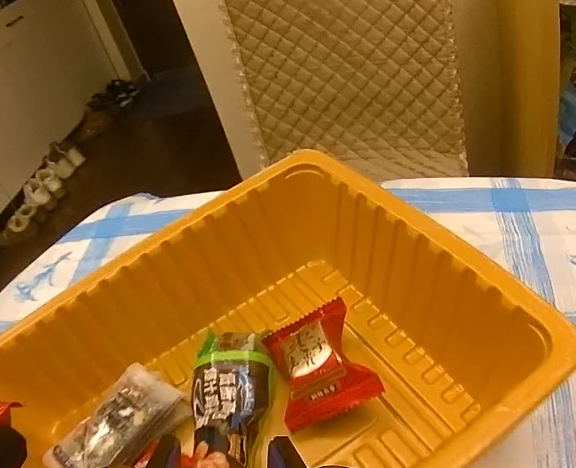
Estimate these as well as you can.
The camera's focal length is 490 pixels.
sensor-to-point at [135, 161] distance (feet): 7.2
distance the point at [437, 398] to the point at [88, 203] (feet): 6.7
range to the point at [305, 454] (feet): 0.8
